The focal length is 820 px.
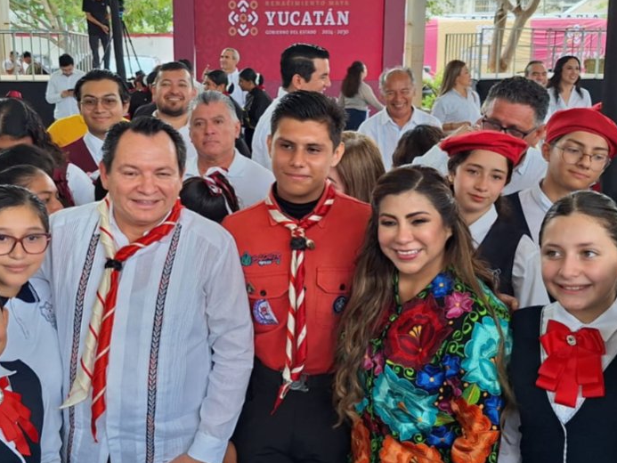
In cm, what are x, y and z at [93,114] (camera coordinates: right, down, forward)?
(-109, -59, 418)

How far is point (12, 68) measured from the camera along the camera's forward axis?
41.7 ft

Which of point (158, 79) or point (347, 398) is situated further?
point (158, 79)

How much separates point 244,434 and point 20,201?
0.87 meters

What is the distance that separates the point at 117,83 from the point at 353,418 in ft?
9.10

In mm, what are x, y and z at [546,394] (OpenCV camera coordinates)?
(561, 387, 1959)

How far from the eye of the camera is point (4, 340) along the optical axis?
1946 millimetres

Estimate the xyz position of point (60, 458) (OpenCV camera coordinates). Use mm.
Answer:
(-659, 600, 2135)

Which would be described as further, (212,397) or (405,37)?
(405,37)

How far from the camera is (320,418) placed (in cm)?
219

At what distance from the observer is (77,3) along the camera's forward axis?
28998 millimetres

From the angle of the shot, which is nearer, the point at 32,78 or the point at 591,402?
the point at 591,402

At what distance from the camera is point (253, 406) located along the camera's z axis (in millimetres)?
2262

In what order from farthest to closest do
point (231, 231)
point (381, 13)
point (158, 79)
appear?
point (381, 13)
point (158, 79)
point (231, 231)

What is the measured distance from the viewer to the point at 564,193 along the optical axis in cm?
294

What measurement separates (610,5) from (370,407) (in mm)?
1447

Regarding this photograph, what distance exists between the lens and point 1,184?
2.52m

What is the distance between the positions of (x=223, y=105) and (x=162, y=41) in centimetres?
2513

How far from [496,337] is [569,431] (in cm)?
27

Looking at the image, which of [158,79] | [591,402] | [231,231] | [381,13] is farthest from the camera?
[381,13]

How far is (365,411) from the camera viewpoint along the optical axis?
2.13 metres

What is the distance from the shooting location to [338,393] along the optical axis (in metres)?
2.14

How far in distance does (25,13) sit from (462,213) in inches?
1124
